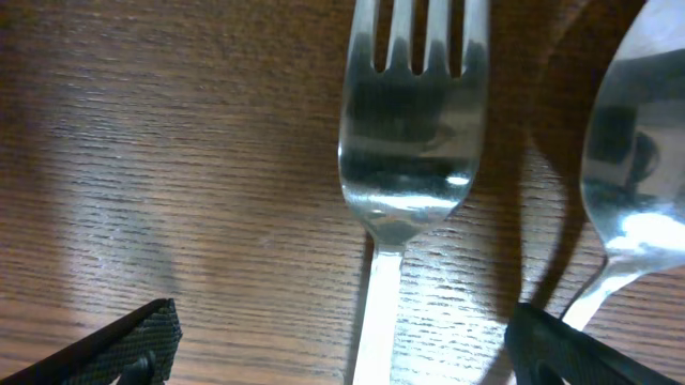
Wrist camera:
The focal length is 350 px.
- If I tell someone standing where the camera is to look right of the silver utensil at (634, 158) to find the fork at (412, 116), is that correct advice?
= no
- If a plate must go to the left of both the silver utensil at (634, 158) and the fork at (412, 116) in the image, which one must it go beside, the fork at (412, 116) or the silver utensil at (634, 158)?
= the fork
